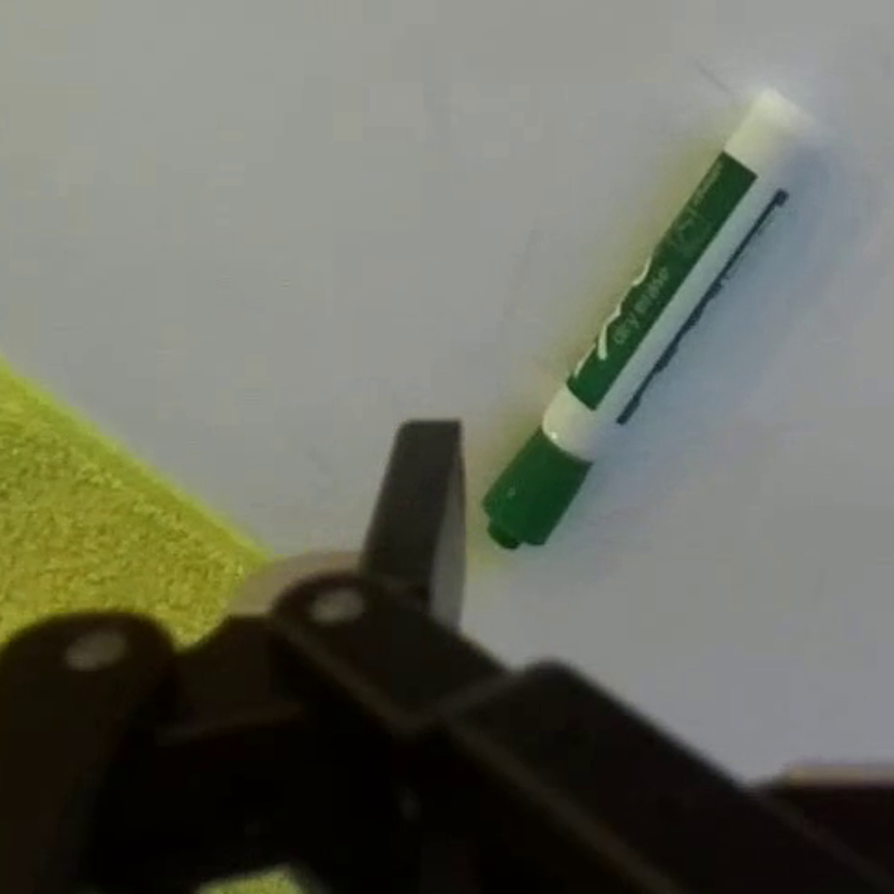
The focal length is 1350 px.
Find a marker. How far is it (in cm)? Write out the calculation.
Location: (744, 188)
Endpoints: (498, 541), (798, 111)
Span in pixels = √((798 − 498)² + (541 − 111)²) = 524 px
True span ≈ 12.2 cm
Depth = focal length × true span / span in pixels = 1350 × 12.2 / 524 = 31.4 cm
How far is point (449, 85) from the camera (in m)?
0.296
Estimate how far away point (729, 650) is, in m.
0.343
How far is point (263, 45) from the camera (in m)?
0.290
